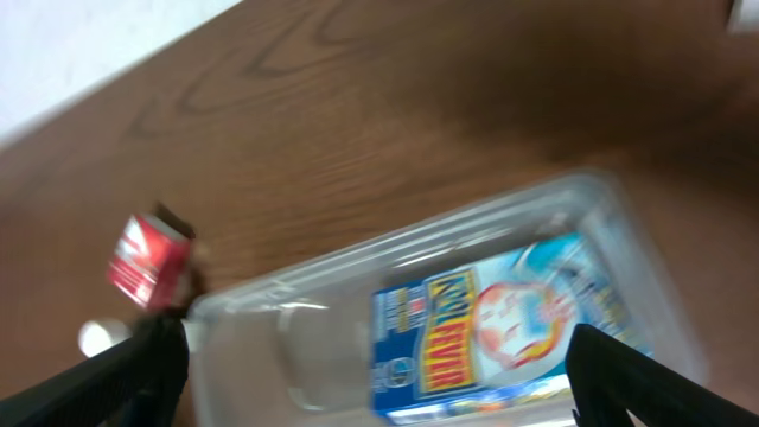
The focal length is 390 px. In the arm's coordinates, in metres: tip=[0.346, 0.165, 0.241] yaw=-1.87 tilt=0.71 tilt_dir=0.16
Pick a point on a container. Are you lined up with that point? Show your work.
Container: pixel (280, 361)
Where the gripper would land, going straight down: (477, 310)
Gap right in the image ≈ -0.199 m
Gap up in the image ≈ -0.056 m
Image right, in the arm's axes = (cos(yaw), sin(yaw)) = (cos(-1.87), sin(-1.87)) = (-0.295, -0.956)
Image up, in the arm's axes = (-sin(yaw), cos(yaw)) = (0.956, -0.295)
Move = gap right × image right + gap up × image up = -0.199 × (-0.295, -0.956) + (-0.056) × (0.956, -0.295) = (0.005, 0.207) m
Target = tip + move = (0.346, 0.165) + (0.005, 0.207) = (0.351, 0.372) m
Length of the move = √(0.005² + 0.207²) = 0.207 m
Lined up (within 0.02 m)? 0.207 ≥ 0.02, so no
